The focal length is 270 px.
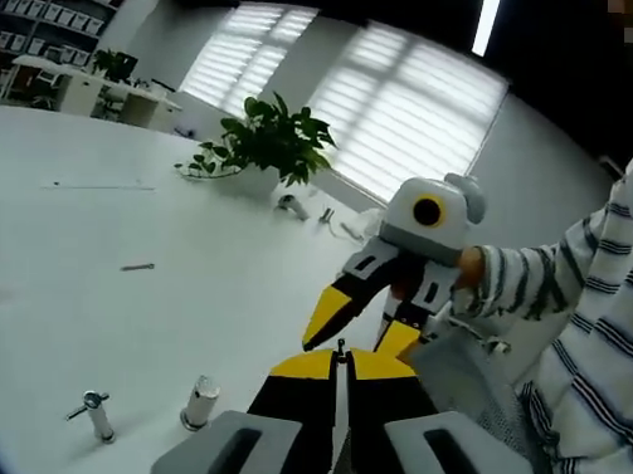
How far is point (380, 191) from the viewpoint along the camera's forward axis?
243.5 cm

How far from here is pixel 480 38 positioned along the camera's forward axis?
1.503m

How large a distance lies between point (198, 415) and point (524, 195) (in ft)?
8.871

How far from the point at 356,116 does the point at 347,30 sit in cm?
116.4

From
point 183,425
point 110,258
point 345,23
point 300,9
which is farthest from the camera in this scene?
point 300,9

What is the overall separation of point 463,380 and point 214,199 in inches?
26.93

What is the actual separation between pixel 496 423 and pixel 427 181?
0.793 feet

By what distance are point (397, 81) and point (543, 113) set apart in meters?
1.579

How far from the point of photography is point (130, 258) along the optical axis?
0.308m

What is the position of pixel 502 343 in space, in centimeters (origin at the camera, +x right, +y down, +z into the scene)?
(121.6, 72.1, 134.9)

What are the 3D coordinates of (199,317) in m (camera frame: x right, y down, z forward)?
(-0.147, 0.100, 0.301)

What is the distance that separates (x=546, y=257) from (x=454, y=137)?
7.621 ft

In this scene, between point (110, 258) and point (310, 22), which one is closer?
point (110, 258)

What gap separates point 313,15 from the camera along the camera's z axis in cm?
255.1

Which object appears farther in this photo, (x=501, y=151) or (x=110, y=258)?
(x=501, y=151)

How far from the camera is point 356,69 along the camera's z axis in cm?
240.6

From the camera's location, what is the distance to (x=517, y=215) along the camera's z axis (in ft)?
6.358

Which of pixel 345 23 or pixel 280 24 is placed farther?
pixel 280 24

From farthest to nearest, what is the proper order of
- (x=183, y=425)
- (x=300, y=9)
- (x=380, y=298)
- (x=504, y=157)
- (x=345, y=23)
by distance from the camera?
(x=300, y=9), (x=345, y=23), (x=504, y=157), (x=380, y=298), (x=183, y=425)

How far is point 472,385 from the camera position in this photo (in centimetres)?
22.8

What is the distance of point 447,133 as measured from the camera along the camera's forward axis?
2173mm

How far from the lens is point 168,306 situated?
283mm

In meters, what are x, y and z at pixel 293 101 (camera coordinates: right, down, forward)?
(-0.271, -1.488, 2.663)
